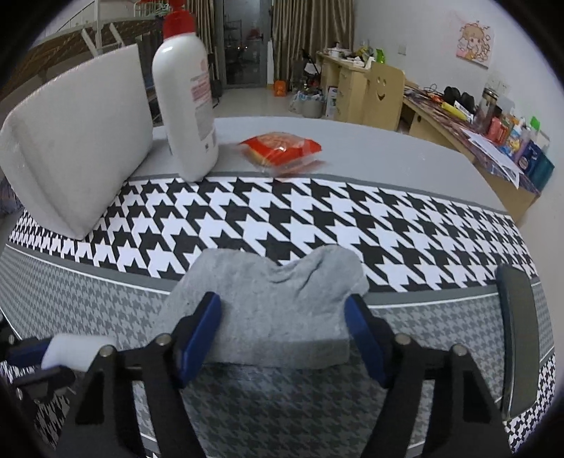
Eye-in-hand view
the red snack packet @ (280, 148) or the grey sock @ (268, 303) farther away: the red snack packet
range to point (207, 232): 0.163 m
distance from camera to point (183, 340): 0.073 m
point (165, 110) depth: 0.138 m
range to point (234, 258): 0.136 m
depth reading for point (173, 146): 0.167 m
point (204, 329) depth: 0.086 m
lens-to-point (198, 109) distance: 0.152 m
